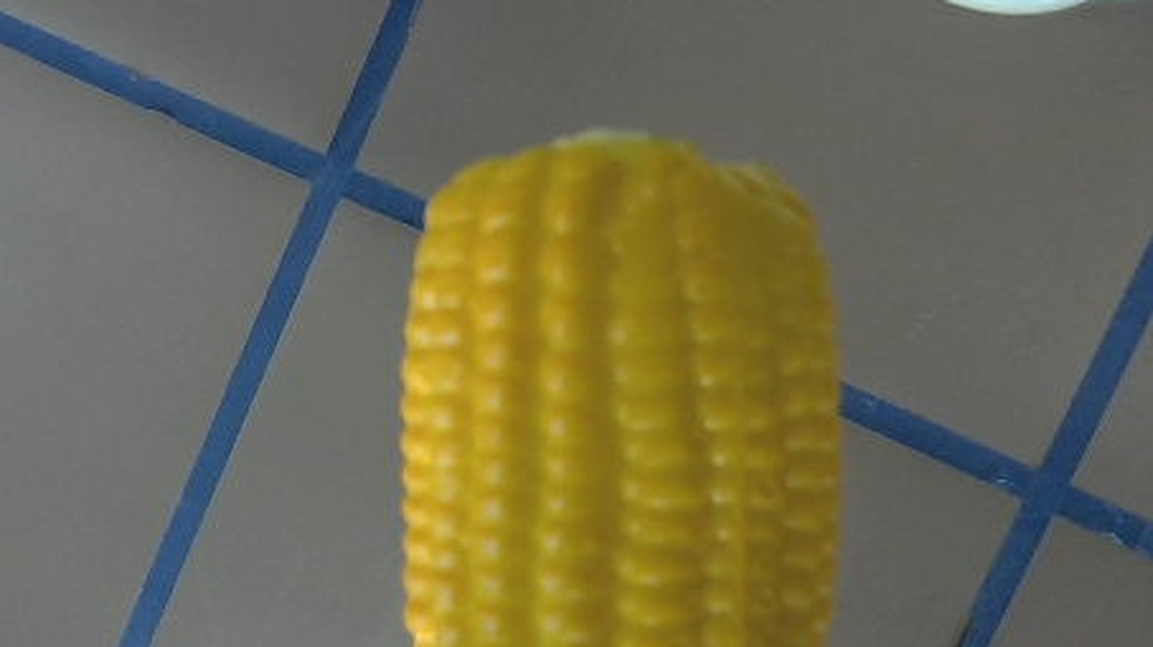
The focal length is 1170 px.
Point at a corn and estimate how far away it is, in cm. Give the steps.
Pixel: (620, 364)
Endpoints: (407, 544), (834, 544)
Apparent span = 834 − 407 = 427 px
Physical span ≈ 5.0 cm
Distance from the camera = focal length × physical span / apparent span = 1170 × 5.0 / 427 = 13.7 cm
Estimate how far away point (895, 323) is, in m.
0.353
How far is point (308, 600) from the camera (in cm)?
37.7
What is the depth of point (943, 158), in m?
0.350
